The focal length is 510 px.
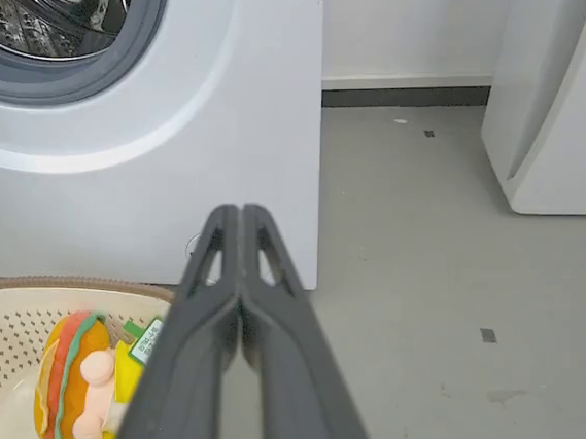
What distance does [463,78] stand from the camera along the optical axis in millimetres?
1019

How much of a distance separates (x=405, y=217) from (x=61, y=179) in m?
0.527

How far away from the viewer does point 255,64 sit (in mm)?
462

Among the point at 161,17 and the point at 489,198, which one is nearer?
the point at 161,17

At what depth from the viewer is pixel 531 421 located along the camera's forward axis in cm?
60.2

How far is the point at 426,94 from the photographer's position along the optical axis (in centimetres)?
104.0

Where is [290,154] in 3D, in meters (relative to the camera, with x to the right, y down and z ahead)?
(-0.003, -0.069, 0.534)

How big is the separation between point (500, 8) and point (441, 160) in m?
0.286

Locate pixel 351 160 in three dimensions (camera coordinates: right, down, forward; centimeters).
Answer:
(10.6, -11.1, 95.0)

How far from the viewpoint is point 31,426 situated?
57.6 cm

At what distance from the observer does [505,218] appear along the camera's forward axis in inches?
32.77

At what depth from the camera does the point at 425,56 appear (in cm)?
99.0

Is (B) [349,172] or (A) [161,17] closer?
(A) [161,17]

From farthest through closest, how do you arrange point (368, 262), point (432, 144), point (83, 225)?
point (432, 144) > point (368, 262) > point (83, 225)

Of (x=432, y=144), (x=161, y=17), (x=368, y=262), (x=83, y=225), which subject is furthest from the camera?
(x=432, y=144)

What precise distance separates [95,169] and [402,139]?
2.044 ft

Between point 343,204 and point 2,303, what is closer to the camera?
point 2,303

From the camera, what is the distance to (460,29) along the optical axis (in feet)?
3.115

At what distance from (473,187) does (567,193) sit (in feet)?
0.470

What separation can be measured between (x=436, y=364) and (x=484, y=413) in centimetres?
7.4

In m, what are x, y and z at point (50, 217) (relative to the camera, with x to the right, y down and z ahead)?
(-0.305, -0.003, 0.611)

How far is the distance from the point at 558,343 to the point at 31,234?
0.683m

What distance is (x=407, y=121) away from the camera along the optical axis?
1.035 m
